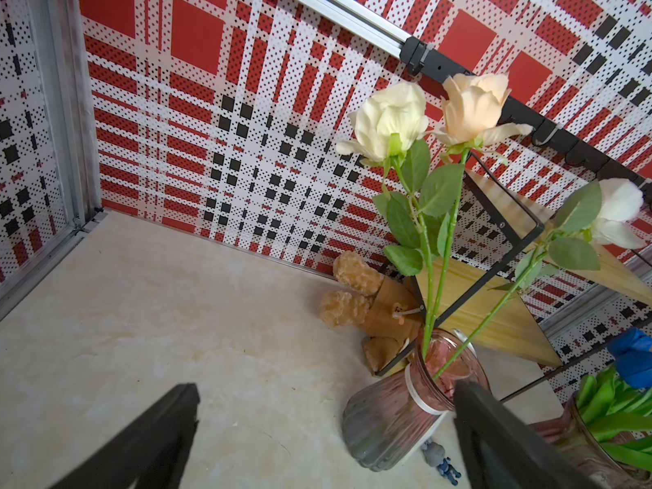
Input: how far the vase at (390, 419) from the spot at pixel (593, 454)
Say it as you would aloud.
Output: Ten inches.
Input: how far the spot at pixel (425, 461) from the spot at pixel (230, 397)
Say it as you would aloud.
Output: Thirteen inches.
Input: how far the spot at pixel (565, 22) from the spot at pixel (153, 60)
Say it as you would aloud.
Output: Twenty-four inches.
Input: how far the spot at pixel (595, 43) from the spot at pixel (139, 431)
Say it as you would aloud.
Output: Twenty-five inches.
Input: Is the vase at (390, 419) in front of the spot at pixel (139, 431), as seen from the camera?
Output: No.
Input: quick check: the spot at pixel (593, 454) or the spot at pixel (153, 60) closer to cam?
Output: The spot at pixel (593, 454).
